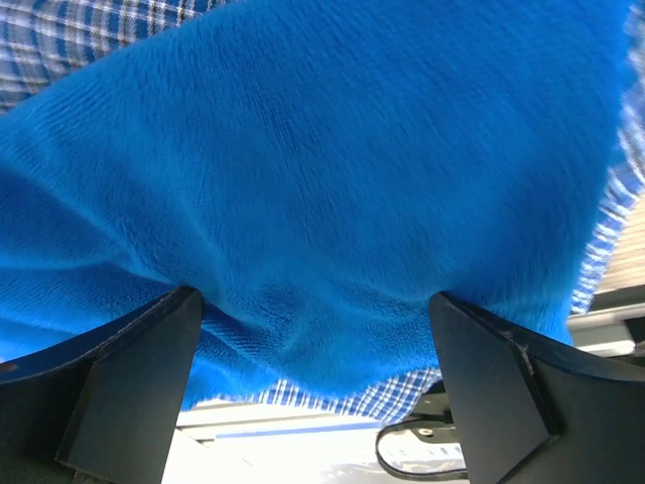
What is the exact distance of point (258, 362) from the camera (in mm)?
150

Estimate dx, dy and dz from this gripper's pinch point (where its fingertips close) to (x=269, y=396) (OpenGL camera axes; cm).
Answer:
(-2.2, -5.3, -3.4)

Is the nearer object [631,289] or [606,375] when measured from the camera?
[606,375]

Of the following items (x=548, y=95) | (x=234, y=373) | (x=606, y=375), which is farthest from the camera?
(x=234, y=373)

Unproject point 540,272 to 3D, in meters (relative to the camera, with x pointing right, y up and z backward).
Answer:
(0.063, -0.008, -0.113)

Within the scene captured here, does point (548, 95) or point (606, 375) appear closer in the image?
point (606, 375)

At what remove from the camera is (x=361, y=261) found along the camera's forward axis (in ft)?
0.374

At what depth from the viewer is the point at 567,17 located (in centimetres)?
7.8

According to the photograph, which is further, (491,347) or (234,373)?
(234,373)

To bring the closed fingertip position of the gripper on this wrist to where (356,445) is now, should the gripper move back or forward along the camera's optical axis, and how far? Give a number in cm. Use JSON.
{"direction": "forward", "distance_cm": 17.1}

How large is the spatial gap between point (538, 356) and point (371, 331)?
0.066m

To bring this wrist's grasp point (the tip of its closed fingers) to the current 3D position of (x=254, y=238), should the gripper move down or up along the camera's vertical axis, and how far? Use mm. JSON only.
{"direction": "up", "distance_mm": 20}

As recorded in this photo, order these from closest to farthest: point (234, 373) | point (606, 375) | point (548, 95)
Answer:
1. point (606, 375)
2. point (548, 95)
3. point (234, 373)

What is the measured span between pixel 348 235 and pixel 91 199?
0.234 feet

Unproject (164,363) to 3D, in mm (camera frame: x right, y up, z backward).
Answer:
(-46, -34, -113)

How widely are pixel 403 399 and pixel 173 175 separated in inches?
5.61

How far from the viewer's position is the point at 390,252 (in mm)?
113

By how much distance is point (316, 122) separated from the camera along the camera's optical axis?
0.303ft

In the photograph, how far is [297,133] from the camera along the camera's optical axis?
0.308ft

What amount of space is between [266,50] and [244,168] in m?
0.029

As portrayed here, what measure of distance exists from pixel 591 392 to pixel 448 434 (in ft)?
0.740

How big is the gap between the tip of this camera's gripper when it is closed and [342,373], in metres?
0.035

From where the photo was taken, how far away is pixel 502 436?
0.296 feet

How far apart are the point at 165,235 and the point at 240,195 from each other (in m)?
0.029

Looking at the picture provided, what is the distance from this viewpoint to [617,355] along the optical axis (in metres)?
0.192

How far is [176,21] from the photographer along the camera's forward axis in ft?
0.298

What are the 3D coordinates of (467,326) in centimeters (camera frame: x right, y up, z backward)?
(4.0, -2.3, -11.1)
